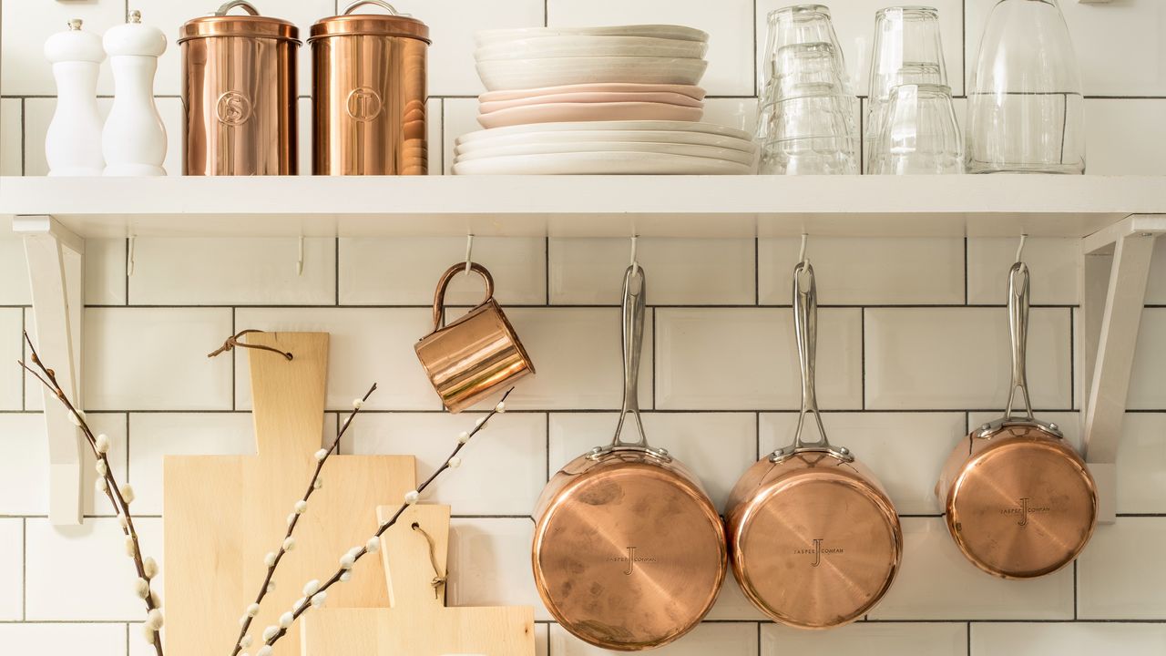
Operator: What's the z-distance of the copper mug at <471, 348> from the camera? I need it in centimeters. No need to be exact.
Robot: About 138cm.
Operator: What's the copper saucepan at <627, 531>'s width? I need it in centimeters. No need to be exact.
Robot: About 18cm.
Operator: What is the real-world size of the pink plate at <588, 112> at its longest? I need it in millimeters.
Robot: About 199mm.
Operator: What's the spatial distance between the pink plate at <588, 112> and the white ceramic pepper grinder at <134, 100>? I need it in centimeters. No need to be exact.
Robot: About 41cm.
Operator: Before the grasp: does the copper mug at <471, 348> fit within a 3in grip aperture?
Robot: No.
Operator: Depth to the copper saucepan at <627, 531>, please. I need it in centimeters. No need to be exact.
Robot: About 138cm.
